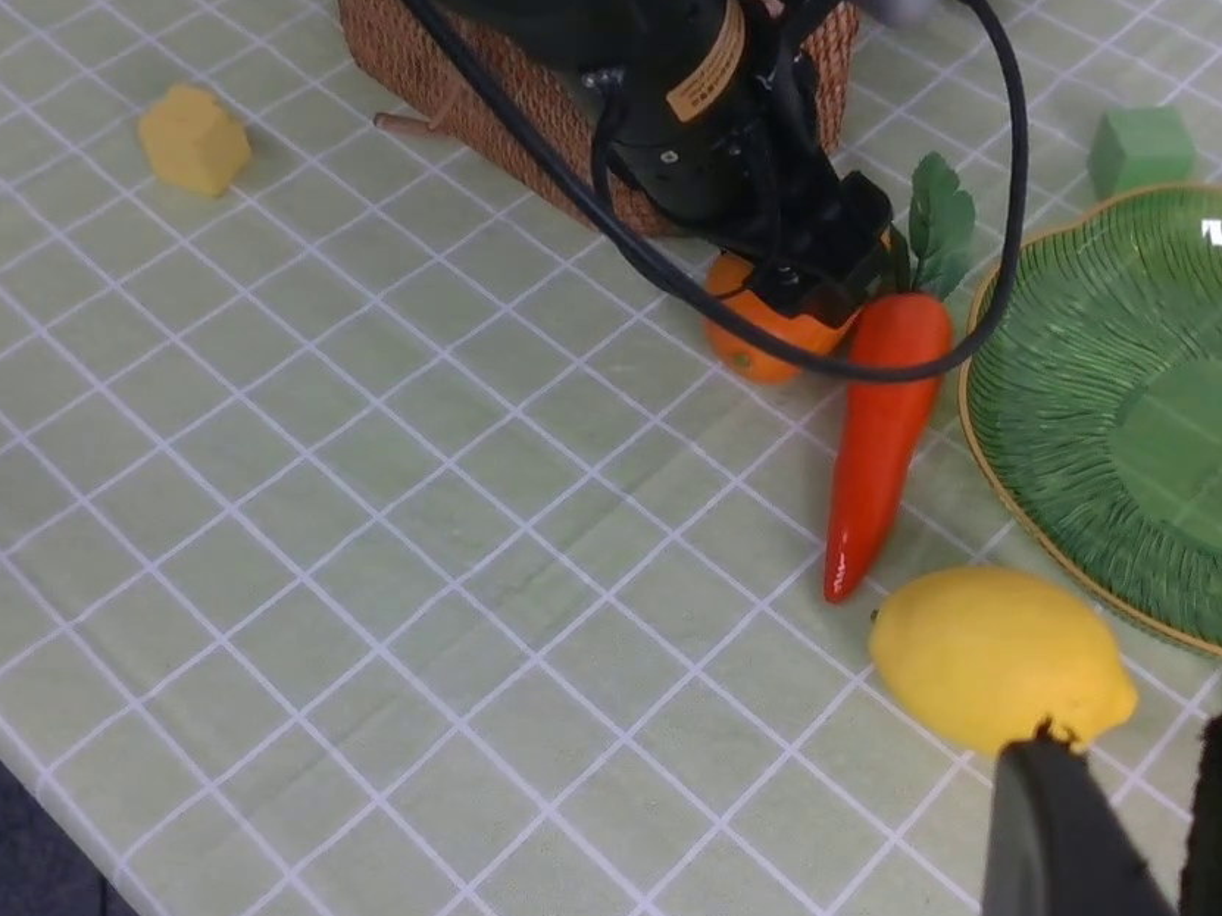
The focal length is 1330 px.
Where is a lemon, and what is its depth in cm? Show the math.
Location: (990, 643)
Opposite edges: (877, 669), (1117, 649)
Apparent size = √((1117 − 877)² + (669 − 649)²) = 241 px
Actual size ≈ 8.1 cm
Distance from the camera = focal length × actual size ÷ apparent size = 1330 × 8.1 ÷ 241 = 44.7 cm
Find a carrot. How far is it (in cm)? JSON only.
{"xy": [905, 327], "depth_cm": 55.8}
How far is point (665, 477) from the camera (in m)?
0.571
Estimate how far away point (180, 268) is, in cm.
64.7
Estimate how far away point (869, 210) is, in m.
0.457
